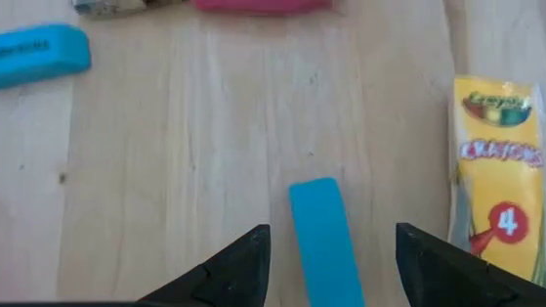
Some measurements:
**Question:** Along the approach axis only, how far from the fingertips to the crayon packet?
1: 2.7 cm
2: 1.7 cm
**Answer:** 1

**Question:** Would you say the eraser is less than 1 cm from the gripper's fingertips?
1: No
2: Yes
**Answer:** 1

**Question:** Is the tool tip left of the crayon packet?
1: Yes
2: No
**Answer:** 1

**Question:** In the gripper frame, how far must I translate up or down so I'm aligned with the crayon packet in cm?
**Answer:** up: 1.3 cm

